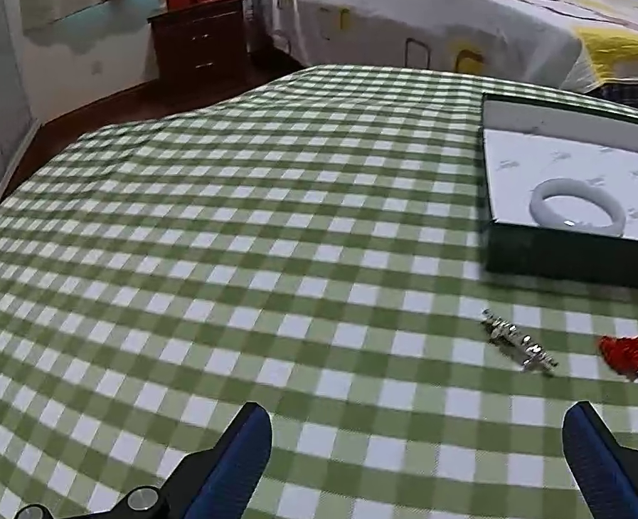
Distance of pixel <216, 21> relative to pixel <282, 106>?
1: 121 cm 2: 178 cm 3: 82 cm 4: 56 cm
2: 178 cm
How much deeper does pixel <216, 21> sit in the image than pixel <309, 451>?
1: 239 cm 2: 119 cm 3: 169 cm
3: 169 cm
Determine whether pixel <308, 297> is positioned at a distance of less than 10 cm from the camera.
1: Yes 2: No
2: No
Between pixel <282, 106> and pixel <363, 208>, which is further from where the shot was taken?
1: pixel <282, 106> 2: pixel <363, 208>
1: pixel <282, 106>
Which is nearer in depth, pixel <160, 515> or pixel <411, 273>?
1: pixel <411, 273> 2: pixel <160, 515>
2: pixel <160, 515>
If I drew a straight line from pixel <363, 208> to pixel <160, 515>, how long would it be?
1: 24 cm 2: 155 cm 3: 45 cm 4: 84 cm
1: 24 cm
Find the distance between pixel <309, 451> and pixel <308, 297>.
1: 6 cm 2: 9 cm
2: 9 cm
